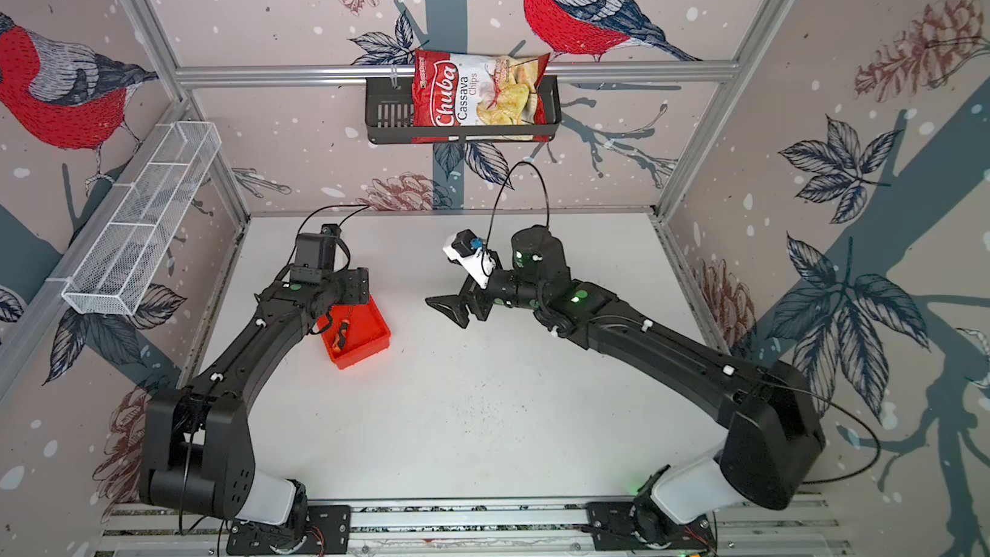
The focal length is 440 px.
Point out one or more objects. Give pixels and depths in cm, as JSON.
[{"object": "orange black screwdriver", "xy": [339, 344], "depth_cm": 95.4}, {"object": "red plastic bin", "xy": [365, 339], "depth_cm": 94.5}, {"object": "white wire mesh basket", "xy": [152, 208], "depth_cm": 81.5}]
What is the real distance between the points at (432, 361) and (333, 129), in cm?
60.5
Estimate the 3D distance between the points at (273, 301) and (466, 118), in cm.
52.9
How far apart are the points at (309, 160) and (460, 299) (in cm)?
67.5
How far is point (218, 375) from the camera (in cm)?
47.1
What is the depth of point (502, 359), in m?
0.956
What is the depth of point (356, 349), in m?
0.908
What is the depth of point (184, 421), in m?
0.462
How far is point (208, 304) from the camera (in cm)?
110.7
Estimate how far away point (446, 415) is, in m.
0.878
